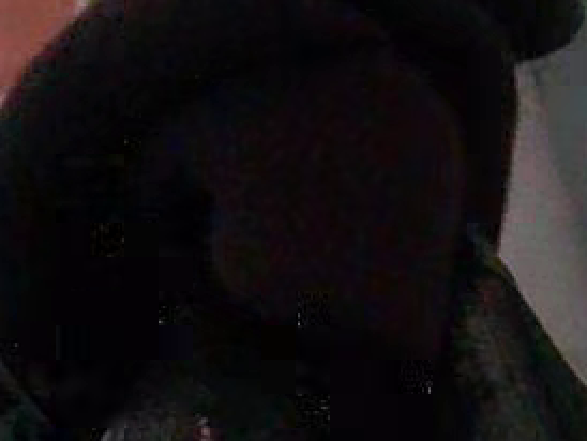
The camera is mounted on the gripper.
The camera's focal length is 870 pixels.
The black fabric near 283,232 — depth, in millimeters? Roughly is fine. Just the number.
60
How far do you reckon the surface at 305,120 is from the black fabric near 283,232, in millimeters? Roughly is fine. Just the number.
8
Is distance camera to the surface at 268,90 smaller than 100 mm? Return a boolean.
true
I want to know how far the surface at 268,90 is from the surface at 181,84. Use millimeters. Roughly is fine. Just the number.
7
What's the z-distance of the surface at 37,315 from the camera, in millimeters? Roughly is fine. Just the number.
73
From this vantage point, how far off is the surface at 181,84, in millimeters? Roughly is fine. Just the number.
64
